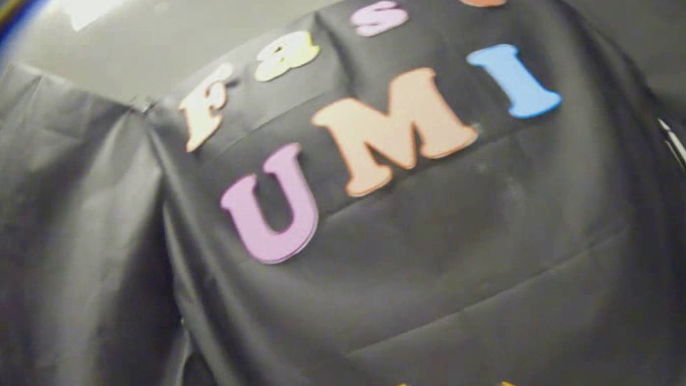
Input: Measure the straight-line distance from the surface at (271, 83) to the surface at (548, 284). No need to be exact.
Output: 101 centimeters
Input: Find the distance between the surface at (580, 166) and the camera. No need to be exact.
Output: 61 centimeters
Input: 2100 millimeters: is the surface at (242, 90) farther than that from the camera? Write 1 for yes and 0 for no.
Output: 0
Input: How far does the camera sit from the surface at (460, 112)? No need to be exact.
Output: 75 centimeters
